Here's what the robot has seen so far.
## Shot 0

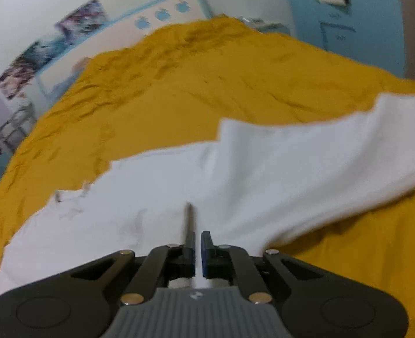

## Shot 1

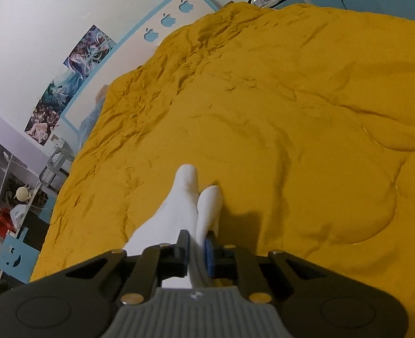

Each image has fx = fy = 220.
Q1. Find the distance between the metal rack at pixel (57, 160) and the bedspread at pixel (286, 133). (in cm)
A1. 196.6 cm.

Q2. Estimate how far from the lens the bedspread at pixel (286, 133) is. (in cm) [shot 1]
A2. 21.9 cm.

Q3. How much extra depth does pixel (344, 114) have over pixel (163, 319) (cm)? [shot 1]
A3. 13.6 cm.

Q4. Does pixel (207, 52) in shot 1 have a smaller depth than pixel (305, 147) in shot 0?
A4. No.

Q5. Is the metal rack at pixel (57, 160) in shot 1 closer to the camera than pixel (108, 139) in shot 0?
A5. No.

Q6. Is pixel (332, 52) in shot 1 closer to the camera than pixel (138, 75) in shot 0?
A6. Yes.

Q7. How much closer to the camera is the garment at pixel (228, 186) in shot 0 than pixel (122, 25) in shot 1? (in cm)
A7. 110.9 cm.

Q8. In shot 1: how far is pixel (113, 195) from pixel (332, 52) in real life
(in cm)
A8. 55.6 cm.

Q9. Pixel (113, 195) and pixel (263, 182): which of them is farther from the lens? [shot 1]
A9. Pixel (113, 195).

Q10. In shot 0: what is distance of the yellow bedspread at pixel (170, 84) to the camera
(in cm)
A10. 62.8 cm.

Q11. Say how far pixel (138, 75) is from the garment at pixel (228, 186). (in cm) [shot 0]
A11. 100.1 cm.

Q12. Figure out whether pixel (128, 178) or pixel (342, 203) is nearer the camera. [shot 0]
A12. Pixel (342, 203).

